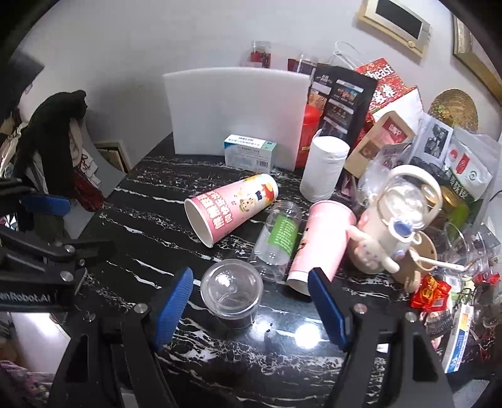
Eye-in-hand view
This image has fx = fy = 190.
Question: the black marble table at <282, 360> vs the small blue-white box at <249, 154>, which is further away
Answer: The small blue-white box is more distant.

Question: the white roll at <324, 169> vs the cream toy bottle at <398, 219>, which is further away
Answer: The white roll is more distant.

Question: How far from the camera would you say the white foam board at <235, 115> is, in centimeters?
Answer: The depth is 41.1 centimeters.

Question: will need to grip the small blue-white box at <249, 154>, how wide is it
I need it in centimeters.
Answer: That'd be about 8.3 centimeters.

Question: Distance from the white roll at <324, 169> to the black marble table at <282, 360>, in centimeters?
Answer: Best guess: 33.7 centimeters.

